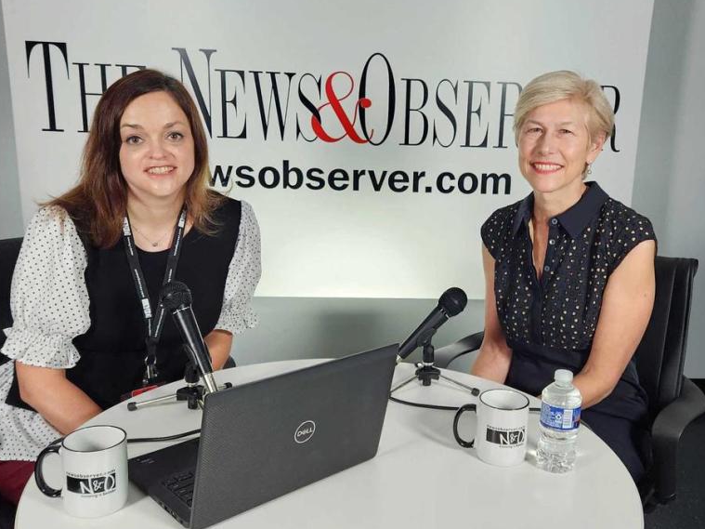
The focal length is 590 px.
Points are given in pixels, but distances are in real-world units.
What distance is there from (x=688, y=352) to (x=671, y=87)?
1.46 metres

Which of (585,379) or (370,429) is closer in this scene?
(370,429)

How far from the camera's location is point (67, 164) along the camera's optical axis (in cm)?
276

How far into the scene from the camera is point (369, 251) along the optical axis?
3.01 meters

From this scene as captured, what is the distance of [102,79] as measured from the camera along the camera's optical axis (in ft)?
8.83

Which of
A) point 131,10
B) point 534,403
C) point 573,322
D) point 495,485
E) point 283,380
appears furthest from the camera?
point 131,10

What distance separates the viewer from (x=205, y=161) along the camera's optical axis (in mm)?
1877

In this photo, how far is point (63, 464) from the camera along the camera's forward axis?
97cm

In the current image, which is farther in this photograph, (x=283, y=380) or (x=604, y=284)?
(x=604, y=284)

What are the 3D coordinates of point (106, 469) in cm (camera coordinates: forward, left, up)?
(97, 41, -34)

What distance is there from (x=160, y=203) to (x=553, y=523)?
132 cm

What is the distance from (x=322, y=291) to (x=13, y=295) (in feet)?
5.61

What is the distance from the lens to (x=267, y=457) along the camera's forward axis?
3.21ft

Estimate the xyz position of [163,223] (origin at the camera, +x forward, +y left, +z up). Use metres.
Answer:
(1.78, 0.57, 0.12)

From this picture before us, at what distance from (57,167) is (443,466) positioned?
239cm

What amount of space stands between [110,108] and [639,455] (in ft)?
5.81

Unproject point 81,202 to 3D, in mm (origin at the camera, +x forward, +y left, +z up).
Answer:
(1642, 766, 176)

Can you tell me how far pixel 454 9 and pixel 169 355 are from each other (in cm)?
204

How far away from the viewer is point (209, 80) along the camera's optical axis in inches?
108

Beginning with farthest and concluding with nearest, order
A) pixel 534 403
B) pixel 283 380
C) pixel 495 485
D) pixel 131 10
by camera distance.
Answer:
pixel 131 10 > pixel 534 403 > pixel 495 485 > pixel 283 380

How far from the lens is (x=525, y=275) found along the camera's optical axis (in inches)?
71.8

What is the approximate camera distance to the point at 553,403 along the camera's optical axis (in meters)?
1.24

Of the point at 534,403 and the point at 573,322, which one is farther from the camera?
the point at 573,322
